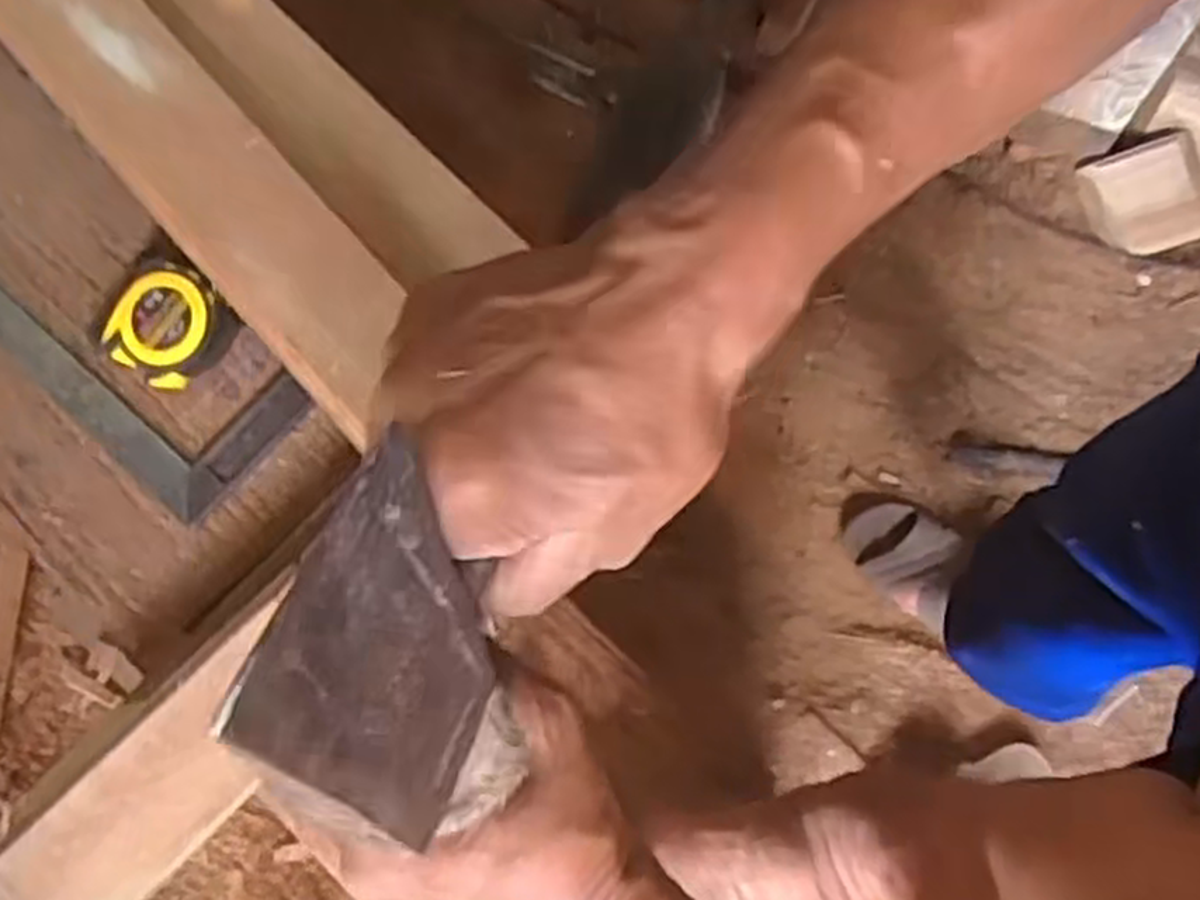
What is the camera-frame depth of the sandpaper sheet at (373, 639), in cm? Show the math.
Edge pixels: (404, 429), (229, 746)
Physical size across the view ≈ 8.6 cm
Apparent size = √((404 − 229)² + (746 − 429)²) = 362 px
Focal length ≈ 1060 px
Distance from the camera = focal length × physical size / apparent size = 1060 × 8.6 / 362 = 25.2 cm
